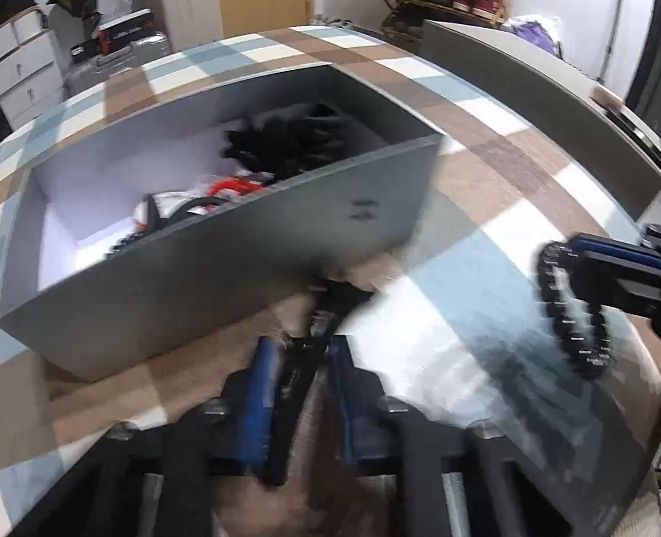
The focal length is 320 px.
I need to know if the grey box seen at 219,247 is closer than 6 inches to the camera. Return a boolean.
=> True
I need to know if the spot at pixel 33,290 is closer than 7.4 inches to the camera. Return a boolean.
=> True
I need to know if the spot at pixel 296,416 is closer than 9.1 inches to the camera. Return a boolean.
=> True
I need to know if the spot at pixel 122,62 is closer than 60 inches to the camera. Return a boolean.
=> True
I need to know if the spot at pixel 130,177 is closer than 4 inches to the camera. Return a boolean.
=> False
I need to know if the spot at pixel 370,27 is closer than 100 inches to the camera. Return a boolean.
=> True
